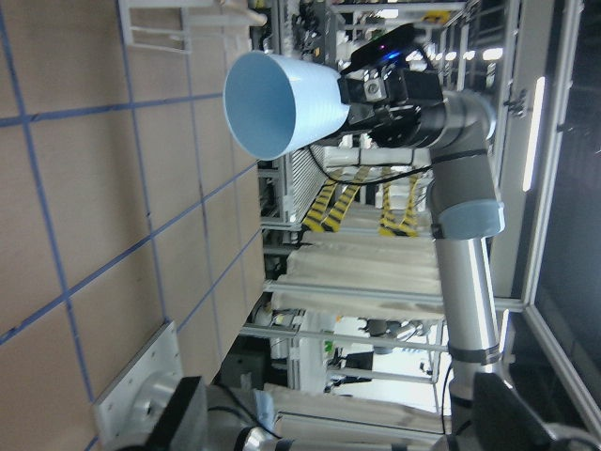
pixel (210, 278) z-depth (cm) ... 97.0
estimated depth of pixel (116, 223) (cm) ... 66.1
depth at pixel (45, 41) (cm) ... 51.4
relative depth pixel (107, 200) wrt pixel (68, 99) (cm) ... 8.6
